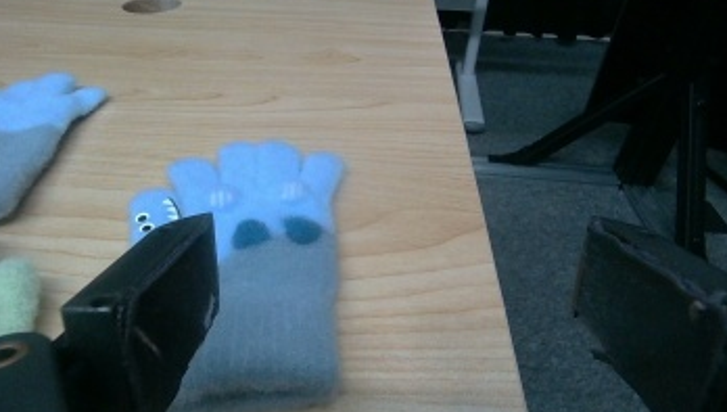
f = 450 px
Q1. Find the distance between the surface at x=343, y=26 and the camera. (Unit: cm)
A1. I'd estimate 36.4 centimetres.

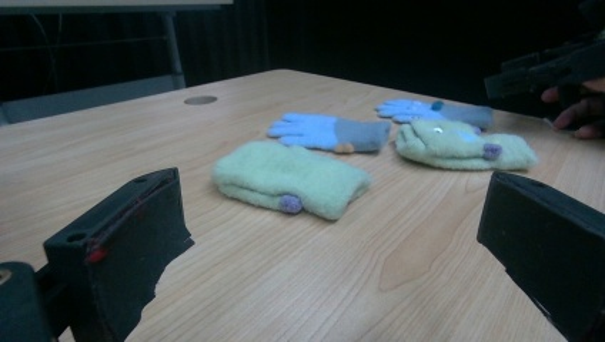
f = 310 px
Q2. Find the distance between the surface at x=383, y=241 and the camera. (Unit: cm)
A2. I'd estimate 19.1 centimetres.

